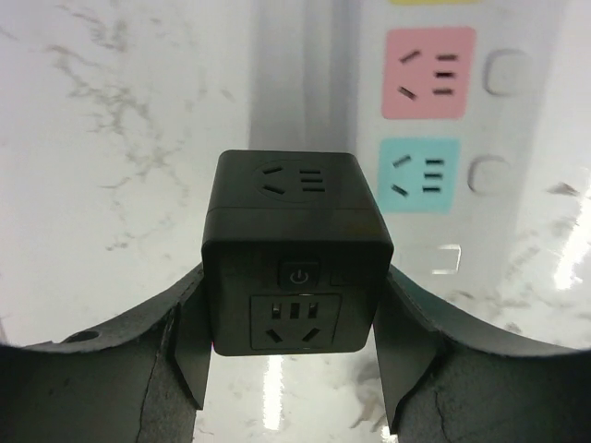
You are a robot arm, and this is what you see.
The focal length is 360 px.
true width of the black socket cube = 2.2 inches
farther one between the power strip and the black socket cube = the power strip
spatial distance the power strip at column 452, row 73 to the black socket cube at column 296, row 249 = 4.9 inches
